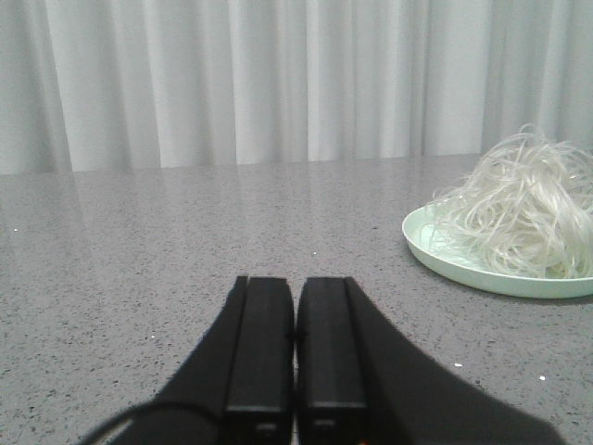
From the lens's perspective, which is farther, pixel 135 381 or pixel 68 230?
pixel 68 230

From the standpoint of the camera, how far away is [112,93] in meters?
0.786

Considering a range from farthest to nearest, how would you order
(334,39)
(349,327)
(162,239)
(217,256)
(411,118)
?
(411,118) > (334,39) > (162,239) > (217,256) > (349,327)

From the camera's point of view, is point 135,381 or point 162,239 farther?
point 162,239

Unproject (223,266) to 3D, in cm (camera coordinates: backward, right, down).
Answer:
(-40.4, -6.5, 5.7)

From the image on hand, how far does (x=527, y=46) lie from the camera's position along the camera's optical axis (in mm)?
773

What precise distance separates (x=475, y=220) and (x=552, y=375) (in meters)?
0.140

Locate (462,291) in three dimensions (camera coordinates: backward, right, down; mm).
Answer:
(-344, 125, 67)

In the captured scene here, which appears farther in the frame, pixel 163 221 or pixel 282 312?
pixel 163 221

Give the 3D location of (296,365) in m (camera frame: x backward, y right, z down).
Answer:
(-0.088, 0.000, 0.031)

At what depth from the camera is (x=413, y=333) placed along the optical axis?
29.5 cm

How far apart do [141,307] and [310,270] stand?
0.139 meters

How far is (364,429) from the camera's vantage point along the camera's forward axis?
0.076m

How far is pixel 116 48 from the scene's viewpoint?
76.4 centimetres

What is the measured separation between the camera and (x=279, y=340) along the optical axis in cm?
8.9

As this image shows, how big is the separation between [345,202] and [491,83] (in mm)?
408

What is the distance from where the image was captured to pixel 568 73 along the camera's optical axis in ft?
2.567

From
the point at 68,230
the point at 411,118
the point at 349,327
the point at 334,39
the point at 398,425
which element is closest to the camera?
the point at 398,425

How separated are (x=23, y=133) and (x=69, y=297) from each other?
559 millimetres

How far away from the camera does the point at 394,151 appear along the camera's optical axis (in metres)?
0.803

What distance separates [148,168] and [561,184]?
656mm

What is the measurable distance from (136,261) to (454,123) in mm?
598

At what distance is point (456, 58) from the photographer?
30.24 inches
